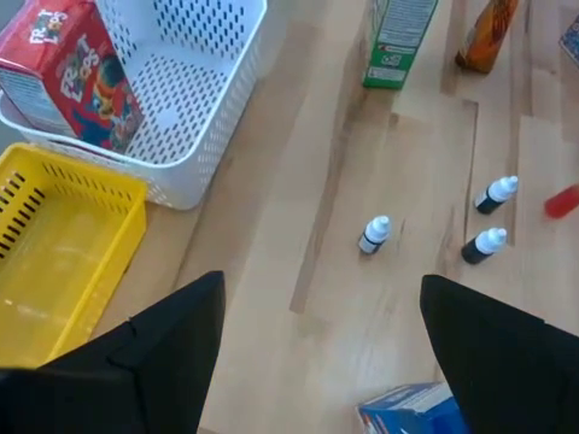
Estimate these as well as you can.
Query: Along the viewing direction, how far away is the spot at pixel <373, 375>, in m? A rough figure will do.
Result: About 0.29 meters.
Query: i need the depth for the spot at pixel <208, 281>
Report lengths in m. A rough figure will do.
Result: Depth: 0.10 meters.
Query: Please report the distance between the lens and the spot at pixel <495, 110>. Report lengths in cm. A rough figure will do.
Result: Around 41 centimeters.
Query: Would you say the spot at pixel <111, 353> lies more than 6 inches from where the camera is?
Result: nope
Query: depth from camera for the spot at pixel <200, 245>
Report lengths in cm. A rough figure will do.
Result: Roughly 32 centimeters from the viewpoint.
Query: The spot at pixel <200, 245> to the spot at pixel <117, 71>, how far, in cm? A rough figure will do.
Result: About 15 centimeters, straight-line.
